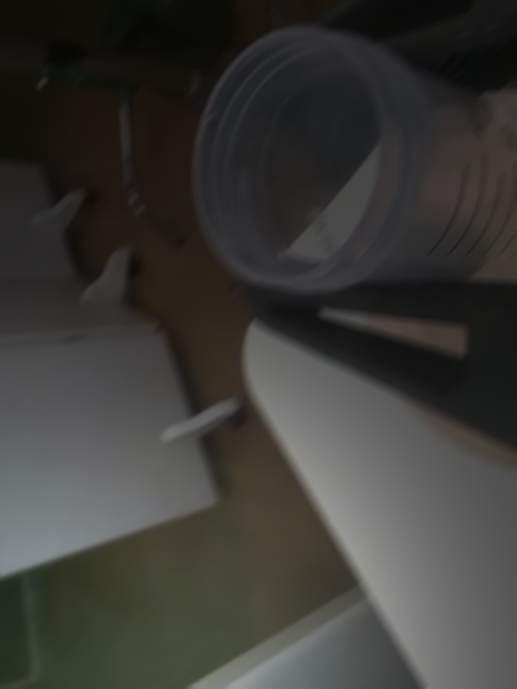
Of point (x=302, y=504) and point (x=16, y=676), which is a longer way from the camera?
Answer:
point (x=16, y=676)
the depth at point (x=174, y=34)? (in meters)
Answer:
1.24
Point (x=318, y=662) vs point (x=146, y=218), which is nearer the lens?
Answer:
point (x=318, y=662)
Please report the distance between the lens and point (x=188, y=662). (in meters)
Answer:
1.60
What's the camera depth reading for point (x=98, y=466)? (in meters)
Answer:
1.27
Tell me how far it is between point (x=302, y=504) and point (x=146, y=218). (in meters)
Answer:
0.71
